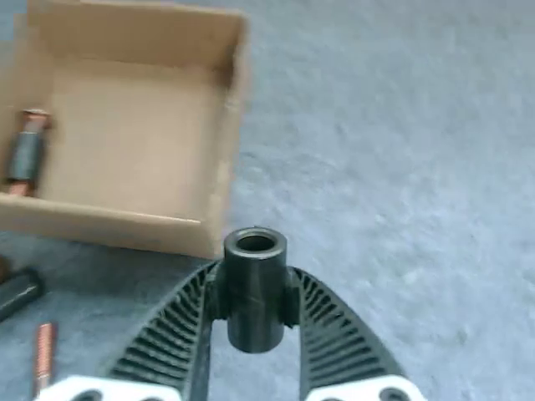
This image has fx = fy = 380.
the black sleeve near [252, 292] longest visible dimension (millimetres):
41
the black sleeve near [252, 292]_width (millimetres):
19
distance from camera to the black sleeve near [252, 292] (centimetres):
11.1
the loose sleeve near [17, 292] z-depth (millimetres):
209
